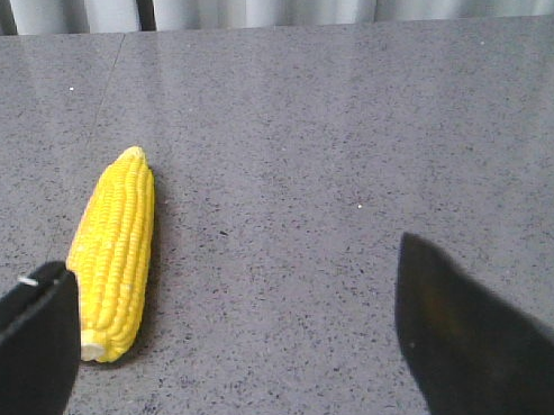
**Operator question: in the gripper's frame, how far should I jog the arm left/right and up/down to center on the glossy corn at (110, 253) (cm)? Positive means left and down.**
[+7.6, +10.5]

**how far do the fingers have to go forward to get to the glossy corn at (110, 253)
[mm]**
188

